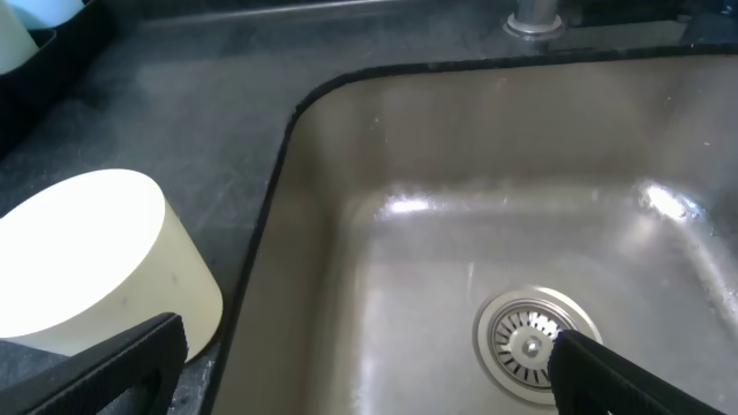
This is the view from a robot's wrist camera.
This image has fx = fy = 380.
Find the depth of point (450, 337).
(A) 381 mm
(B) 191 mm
(A)
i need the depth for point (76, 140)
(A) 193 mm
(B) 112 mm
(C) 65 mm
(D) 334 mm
(D)
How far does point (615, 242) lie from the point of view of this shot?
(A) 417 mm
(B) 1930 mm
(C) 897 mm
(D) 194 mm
(A)
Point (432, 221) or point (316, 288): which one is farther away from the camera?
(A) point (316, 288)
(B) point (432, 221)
(B)
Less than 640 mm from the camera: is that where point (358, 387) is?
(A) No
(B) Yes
(B)
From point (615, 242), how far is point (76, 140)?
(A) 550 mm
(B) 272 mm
(A)
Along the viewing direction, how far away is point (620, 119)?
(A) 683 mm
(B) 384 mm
(B)
